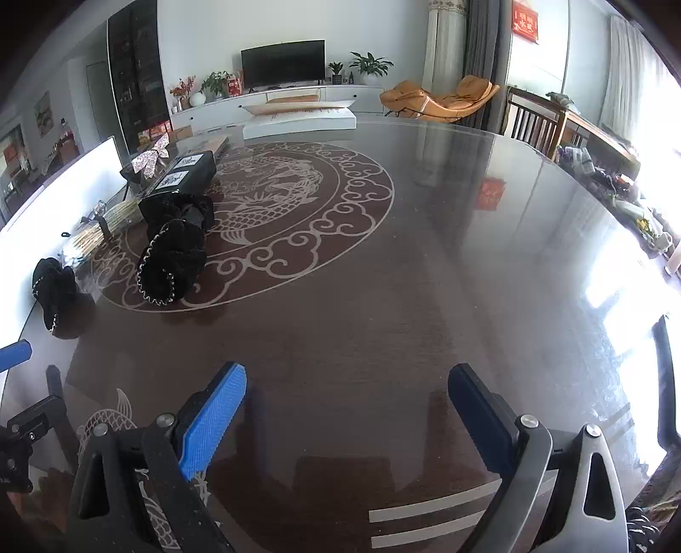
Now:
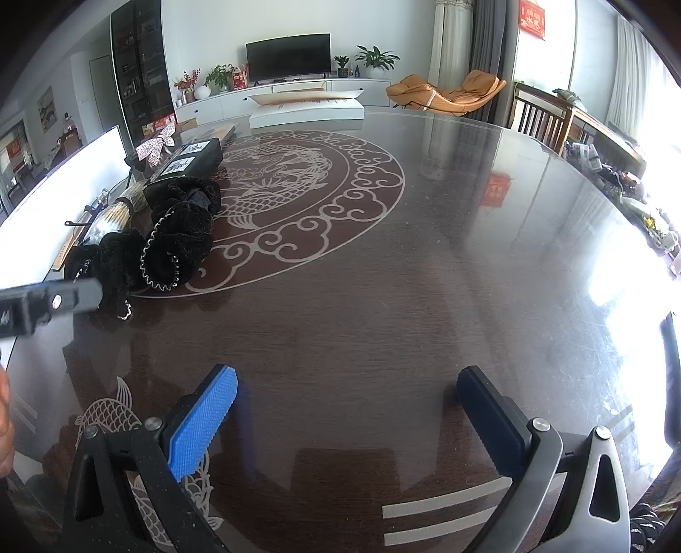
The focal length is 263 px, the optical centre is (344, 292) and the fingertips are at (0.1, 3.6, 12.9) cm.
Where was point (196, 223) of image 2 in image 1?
[189, 241]
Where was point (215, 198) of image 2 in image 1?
[208, 213]
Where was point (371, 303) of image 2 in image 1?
[359, 318]
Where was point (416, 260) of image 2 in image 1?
[404, 275]
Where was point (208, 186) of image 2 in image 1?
[201, 201]
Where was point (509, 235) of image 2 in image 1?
[500, 244]
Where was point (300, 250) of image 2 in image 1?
[291, 266]
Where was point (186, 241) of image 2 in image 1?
[180, 259]
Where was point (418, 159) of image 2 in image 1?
[411, 166]
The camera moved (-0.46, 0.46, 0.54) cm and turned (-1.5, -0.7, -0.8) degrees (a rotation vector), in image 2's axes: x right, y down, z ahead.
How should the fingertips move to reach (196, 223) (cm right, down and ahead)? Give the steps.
In image 1: (189, 241)
Lens distortion: too large to triangulate
Depth ~ 13.8 cm
Right of the camera ~ -9.1 cm
Down from the camera ~ -4.2 cm
Offset = (right, down, depth) - fingertips = (-9.1, -4.2, 13.8) - (0.1, 3.6, 12.9) = (-9.2, -7.8, 0.9) cm
Is that point where the fingertips would close? no
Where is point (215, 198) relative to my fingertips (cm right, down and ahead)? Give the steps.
In image 1: (208, 213)
Lens distortion: too large to triangulate
Depth ~ 18.8 cm
Right of the camera ~ -10.7 cm
Down from the camera ~ -7.8 cm
Offset = (right, down, depth) - fingertips = (-10.7, -7.8, 18.8) - (0.1, 3.6, 12.9) = (-10.8, -11.4, 5.9) cm
Is that point where the fingertips would close? no
